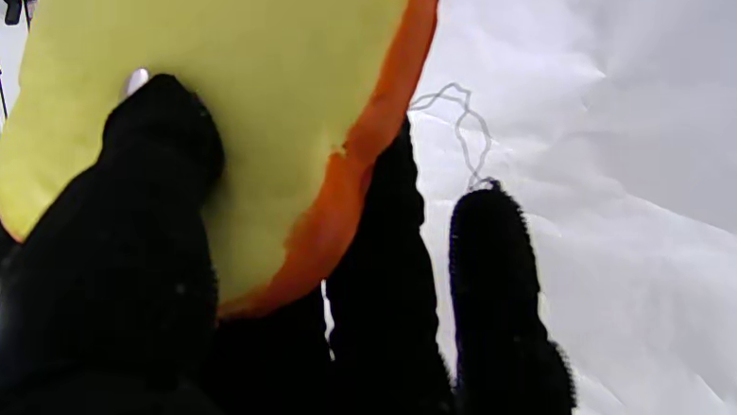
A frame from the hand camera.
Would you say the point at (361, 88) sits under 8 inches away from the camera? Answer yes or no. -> yes
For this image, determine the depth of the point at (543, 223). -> Estimated at 759 millimetres.
